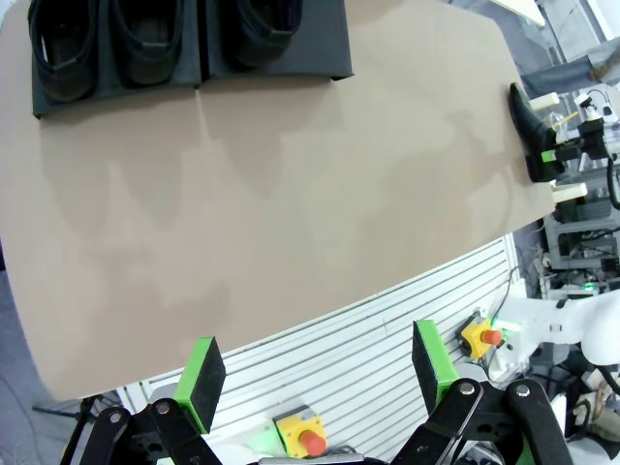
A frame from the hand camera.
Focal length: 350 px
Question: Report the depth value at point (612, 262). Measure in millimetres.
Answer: 1840 millimetres, roughly.

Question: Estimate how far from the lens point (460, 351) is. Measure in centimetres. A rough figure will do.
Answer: Point (460, 351) sits about 81 centimetres away.

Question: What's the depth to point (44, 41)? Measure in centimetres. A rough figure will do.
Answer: About 25 centimetres.

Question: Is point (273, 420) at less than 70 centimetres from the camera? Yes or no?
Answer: Yes

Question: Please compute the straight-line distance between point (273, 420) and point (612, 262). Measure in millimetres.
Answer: About 2531 millimetres apart.

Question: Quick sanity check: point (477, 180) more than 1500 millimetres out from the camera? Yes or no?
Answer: No

